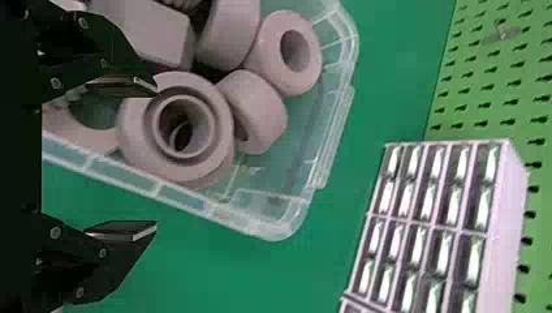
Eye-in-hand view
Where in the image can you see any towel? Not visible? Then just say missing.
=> missing
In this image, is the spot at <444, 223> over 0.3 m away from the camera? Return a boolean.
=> true
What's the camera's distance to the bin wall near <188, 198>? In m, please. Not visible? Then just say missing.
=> 0.222 m
